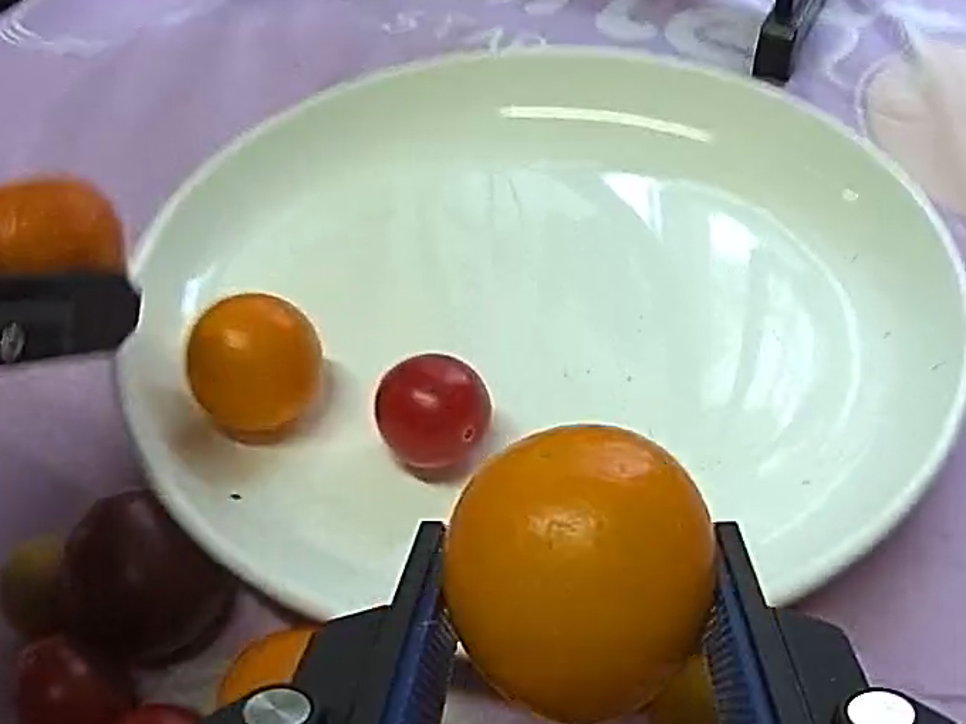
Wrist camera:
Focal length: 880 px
Which of the two, the plate or the cherry tomato, is further from the camera? Answer: plate
How far should the jaws open to grab the smooth orange fruit (meters)? Number only. Answer: 0.034
Kindly provide the distance between the cherry tomato seen at x=432, y=409 and the small orange seen at x=254, y=362. Give it in meters. Number only. Answer: 0.049
what is distance between the plate seen at x=863, y=270 and the smooth orange fruit seen at x=578, y=568
Give it in meters. Number only. Answer: 0.204
Between the smooth orange fruit and the small orange, which is further from where the shot was taken? Answer: small orange
